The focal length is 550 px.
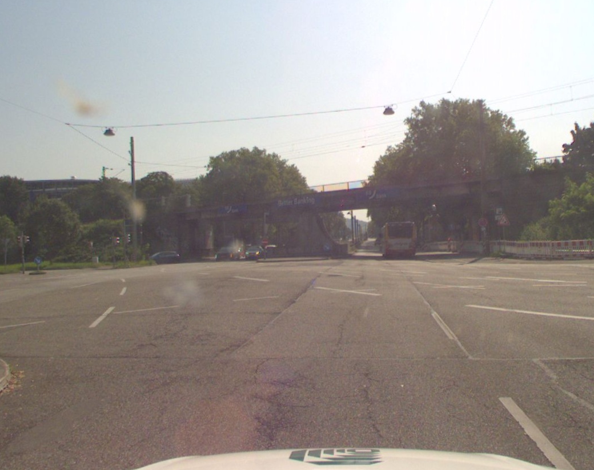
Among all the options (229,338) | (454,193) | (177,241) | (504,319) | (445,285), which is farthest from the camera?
(177,241)

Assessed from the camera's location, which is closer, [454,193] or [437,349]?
[437,349]

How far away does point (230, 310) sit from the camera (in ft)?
40.2

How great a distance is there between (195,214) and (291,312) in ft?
209

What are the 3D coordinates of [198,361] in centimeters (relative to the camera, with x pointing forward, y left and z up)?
(730, 126, -163)

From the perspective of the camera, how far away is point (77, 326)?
1068 centimetres

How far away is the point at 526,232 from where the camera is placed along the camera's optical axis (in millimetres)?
37054

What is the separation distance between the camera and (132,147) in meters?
57.3

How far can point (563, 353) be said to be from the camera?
6.91m

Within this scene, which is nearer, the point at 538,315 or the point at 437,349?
the point at 437,349

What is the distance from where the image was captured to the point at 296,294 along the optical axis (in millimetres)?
14968

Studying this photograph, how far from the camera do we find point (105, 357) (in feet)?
25.7

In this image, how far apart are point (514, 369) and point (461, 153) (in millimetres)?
75982

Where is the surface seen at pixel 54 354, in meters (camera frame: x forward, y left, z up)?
(8.19, 3.47, -1.69)

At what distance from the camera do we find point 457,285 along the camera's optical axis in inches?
647

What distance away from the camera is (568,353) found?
22.5 feet

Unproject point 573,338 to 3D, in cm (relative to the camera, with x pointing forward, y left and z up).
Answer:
(776, -400, -148)

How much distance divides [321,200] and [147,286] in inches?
1595

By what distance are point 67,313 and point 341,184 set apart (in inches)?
1756

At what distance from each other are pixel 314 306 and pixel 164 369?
5.70 meters

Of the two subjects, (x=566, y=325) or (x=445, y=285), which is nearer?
(x=566, y=325)

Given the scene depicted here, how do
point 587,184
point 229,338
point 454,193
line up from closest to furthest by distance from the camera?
point 229,338 → point 587,184 → point 454,193

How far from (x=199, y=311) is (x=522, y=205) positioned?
1476 inches
